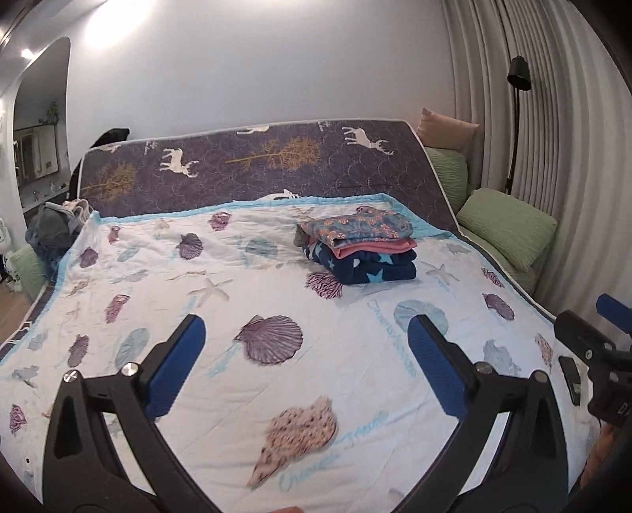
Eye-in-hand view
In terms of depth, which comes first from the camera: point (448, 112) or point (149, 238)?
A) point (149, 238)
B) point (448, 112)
A)
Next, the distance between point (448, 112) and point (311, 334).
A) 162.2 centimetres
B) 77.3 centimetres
A)
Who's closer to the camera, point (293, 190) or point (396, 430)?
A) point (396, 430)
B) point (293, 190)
A)
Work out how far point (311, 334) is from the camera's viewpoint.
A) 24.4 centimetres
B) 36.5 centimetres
B)
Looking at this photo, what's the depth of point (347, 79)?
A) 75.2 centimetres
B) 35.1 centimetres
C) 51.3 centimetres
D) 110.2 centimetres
D)
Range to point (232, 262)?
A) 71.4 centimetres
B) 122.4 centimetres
A)
